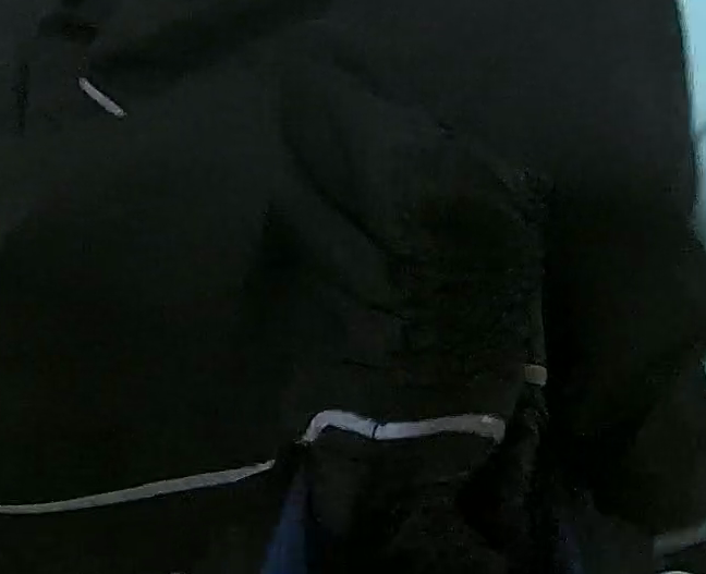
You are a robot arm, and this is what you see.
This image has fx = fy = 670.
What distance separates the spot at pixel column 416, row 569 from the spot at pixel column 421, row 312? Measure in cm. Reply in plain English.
The segment joining the spot at pixel column 416, row 569 and the spot at pixel column 421, row 312 has a length of 4.7 centimeters.
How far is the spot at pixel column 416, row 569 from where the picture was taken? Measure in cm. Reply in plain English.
In camera coordinates, the spot at pixel column 416, row 569 has a depth of 11.2 centimeters.
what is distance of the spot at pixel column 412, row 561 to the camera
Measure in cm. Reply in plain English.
Seen from the camera, the spot at pixel column 412, row 561 lies at a depth of 11.3 centimeters.
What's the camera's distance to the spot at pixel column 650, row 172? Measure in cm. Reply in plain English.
The spot at pixel column 650, row 172 lies at roughly 12.8 centimeters from the camera.
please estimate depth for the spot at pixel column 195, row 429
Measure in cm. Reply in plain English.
The spot at pixel column 195, row 429 appears at a camera distance of 15.6 centimeters.
